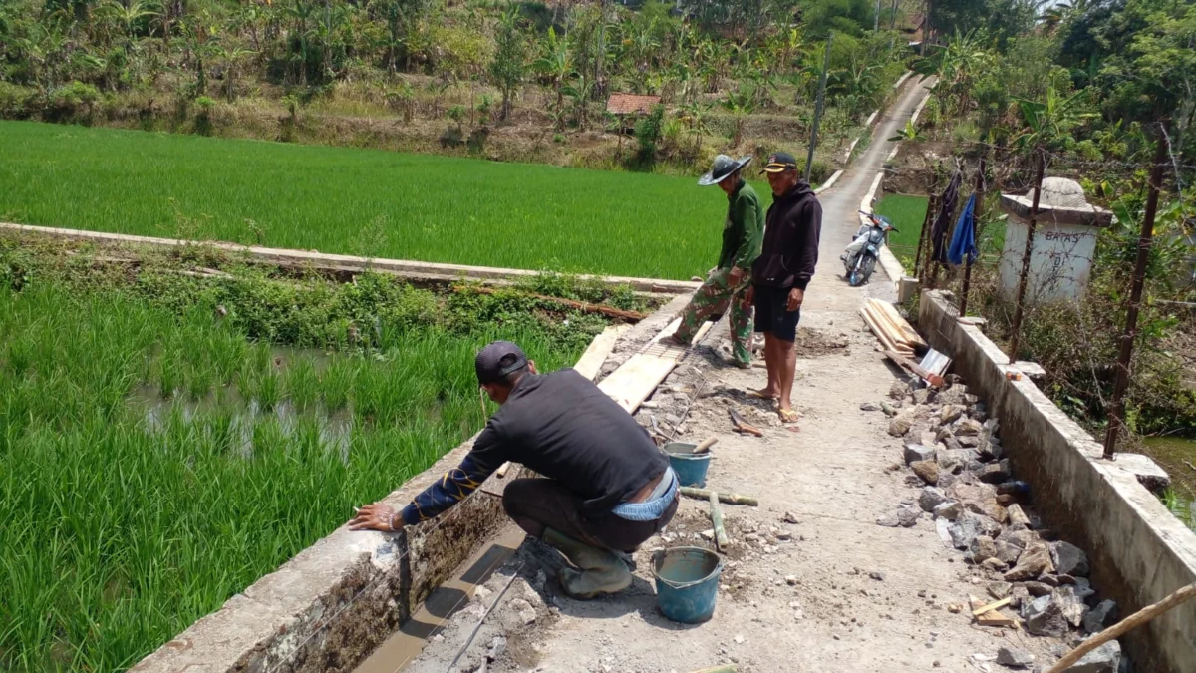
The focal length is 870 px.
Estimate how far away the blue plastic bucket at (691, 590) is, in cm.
321.1
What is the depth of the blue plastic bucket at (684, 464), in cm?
438.7
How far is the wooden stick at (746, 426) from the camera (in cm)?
530.5
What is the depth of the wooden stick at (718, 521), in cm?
386.1
